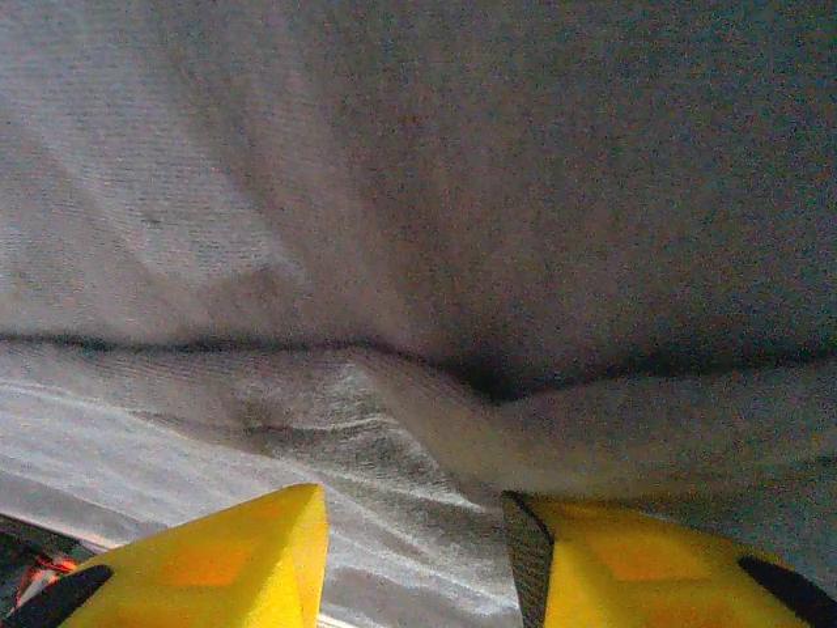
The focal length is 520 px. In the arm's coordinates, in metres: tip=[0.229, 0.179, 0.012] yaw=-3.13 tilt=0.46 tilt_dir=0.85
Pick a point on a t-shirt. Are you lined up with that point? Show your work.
T-shirt: at (458, 196)
Where the gripper would land: (430, 478)
Error right in the image ≈ 0.002 m
Error up in the image ≈ 0.060 m
Image right, in the arm's axes = (cos(yaw), sin(yaw)) = (cos(-3.13), sin(-3.13)) = (-1.000, -0.012)
Image up, in the arm's axes = (-sin(yaw), cos(yaw)) = (0.012, -1.000)
Move = error right * image right + error up * image up = 0.002 * (-1.000, -0.012) + 0.060 * (0.012, -1.000) = (-0.001, -0.060) m
Target = tip + move = (0.229, 0.179) + (-0.001, -0.060) = (0.228, 0.119) m
Distance to move = sqrt((-0.001)^2 + (-0.060)^2) = 0.060 m
Lined up (within 0.02 m)? 0.060 >= 0.02, so no
